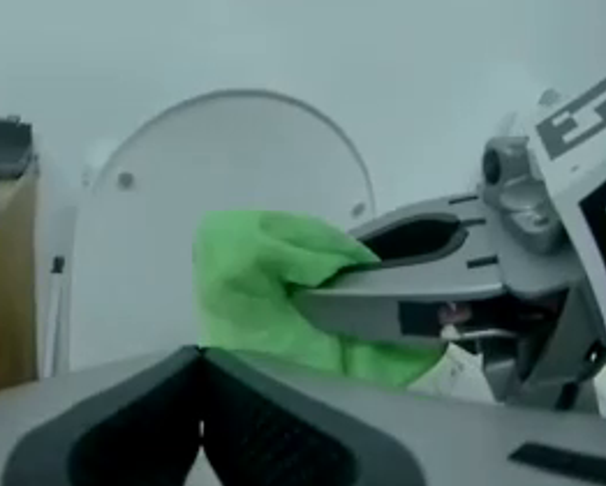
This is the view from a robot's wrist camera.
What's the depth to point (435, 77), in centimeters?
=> 68.1 centimetres
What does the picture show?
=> A grey robotic gripper holds a bright green cloth in front of a pale rounded panel, with another gripper's dark fingertips in the foreground.
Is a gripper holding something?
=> Yes, a grey gripper is holding some fabric.
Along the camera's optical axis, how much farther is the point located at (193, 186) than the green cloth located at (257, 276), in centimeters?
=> 15.0 centimetres
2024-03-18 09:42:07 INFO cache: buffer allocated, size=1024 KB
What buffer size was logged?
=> The logged buffer size was 1024 KB.
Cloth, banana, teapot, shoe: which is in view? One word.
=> Cloth
